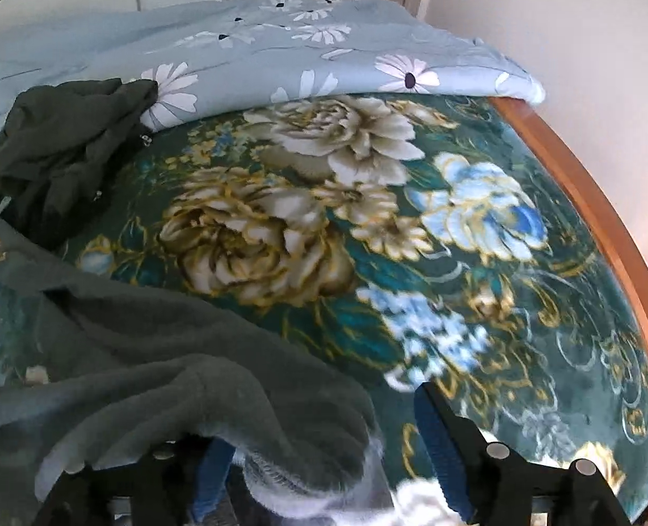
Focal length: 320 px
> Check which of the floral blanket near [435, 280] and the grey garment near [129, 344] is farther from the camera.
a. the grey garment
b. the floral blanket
b.
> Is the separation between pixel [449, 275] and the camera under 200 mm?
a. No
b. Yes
a.
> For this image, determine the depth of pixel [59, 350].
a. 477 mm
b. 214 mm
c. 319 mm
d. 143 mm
b.
